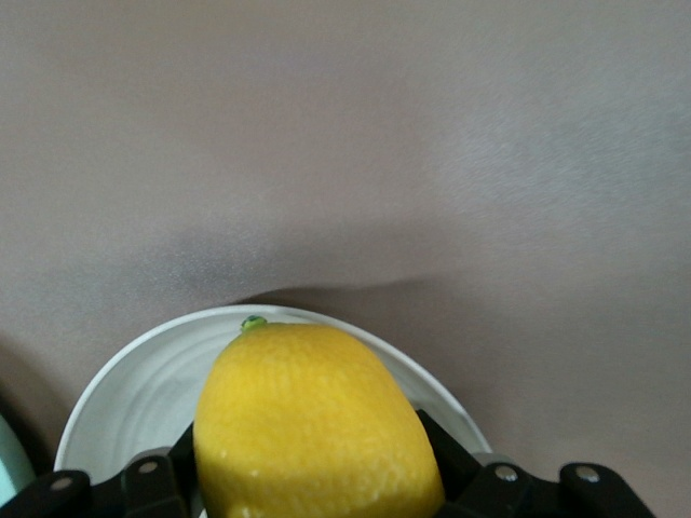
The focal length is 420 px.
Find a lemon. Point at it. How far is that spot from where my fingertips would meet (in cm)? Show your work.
Where the fingertips would meet: at (320, 412), depth ~ 16.4 cm
Lemon: at (308, 431), depth ~ 10.2 cm
Ahead = object depth - fingertip depth = 10.2 - 16.4 = -6.2 cm
Right of the fingertips ~ 0.1 cm
Down from the fingertips ~ -1.8 cm
Straight-line distance = sqrt(ahead**2 + right**2 + down**2) = sqrt((-6.2)**2 + 0.1**2 + (-1.8)**2) = 6.5 cm
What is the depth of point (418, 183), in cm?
16.6
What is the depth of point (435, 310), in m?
0.169
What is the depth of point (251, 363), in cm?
12.0
